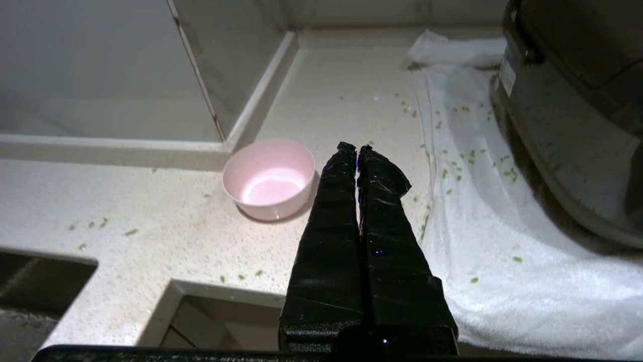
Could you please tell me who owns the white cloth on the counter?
I'm sorry, but the photo can't show who owns the cloth.
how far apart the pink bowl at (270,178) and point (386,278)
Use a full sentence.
distance from the pink bowl at (270,178) to point (386,278) is roughly 39.9 centimeters
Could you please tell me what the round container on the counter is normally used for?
Holding food or small items
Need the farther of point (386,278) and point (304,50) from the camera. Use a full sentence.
In this photo, of point (386,278) and point (304,50), the more distant one is point (304,50).
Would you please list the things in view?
In view are a pink bowl, a white cloth, a large dark appliance-like object, small green bits scattered on a light speckled countertop with cutouts, and the black gripper.
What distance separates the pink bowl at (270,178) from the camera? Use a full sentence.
Relative to the camera, the pink bowl at (270,178) sits at a depth of 46.4 centimeters.
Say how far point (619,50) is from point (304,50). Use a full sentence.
The straight-line distance between point (619,50) and point (304,50) is 59.0 centimeters.
